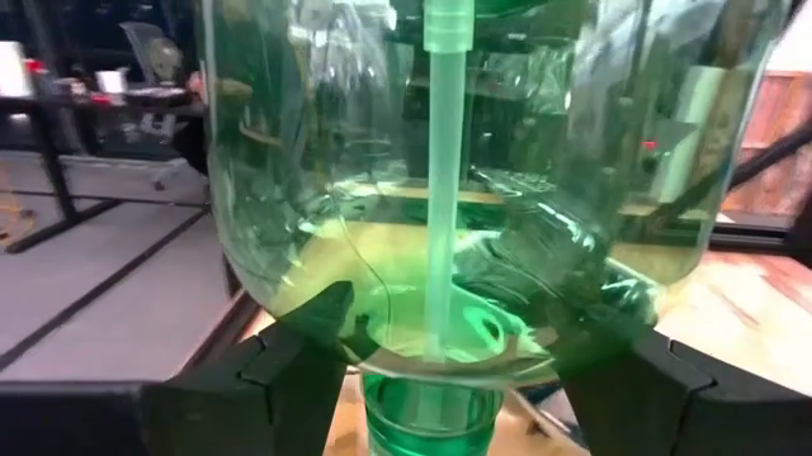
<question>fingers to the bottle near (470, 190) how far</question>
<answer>5.0 centimeters</answer>
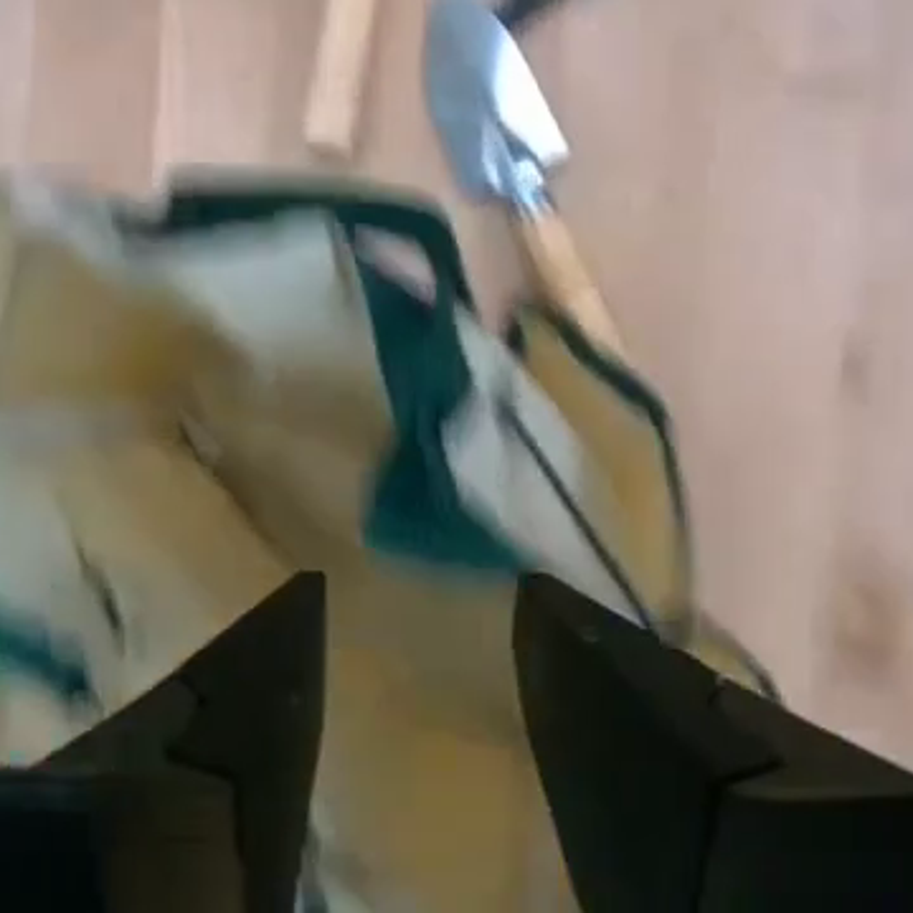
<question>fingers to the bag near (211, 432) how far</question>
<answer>17.5 centimeters</answer>
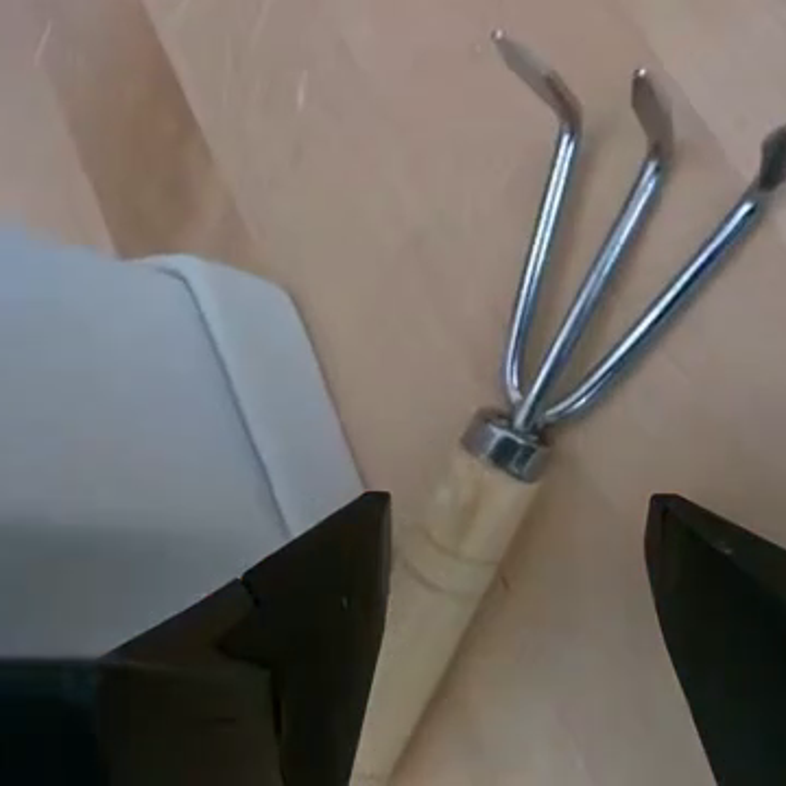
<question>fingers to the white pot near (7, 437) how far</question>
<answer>7.4 centimeters</answer>
